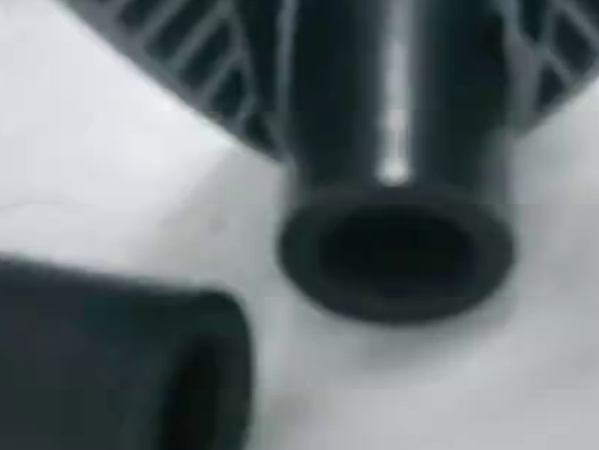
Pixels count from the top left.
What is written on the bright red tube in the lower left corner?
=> The tube in the lower left is dark, not red, and no writing can be seen on it.
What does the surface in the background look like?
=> It is a pale, whitish surface that looks mostly plain.
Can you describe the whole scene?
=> A dark, glossy tube with an open end points toward the bottom of the view, with a dark ribbed or slotted part behind it at the top. Another dark, hollow cylinder enters from the lower left. The background is pale and the picture is rather blurry.
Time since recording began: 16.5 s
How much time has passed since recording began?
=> 16.5 s
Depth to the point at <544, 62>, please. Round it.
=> 7 cm
